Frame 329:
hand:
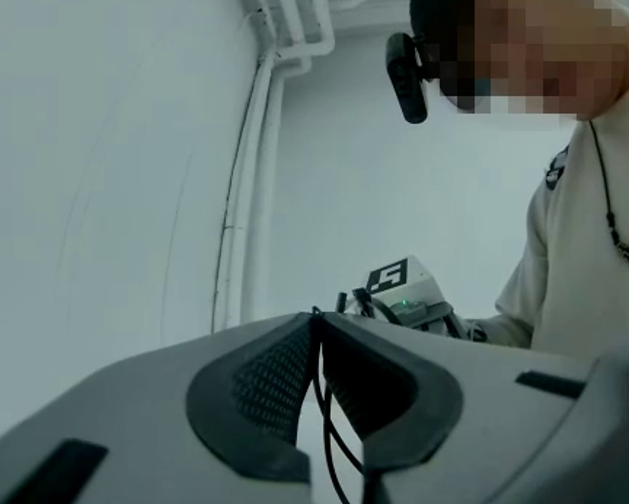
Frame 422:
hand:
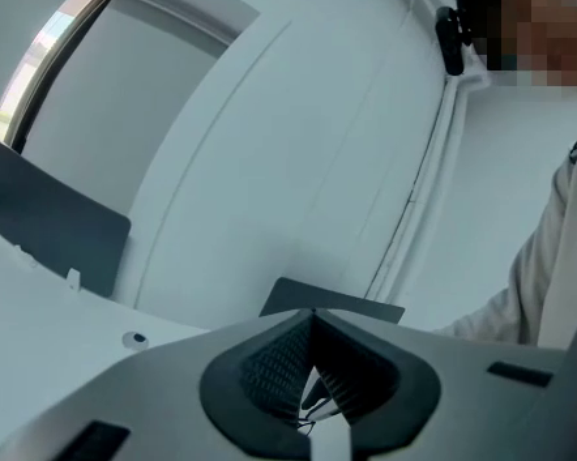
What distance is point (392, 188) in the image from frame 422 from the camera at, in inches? 36.0
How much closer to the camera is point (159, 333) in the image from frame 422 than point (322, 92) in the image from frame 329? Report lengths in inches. 27.8
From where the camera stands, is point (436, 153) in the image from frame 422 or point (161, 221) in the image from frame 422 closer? point (161, 221) in the image from frame 422
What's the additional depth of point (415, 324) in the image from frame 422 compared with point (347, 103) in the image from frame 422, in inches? 8.0
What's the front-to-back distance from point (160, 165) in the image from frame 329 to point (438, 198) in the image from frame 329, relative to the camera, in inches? 18.1
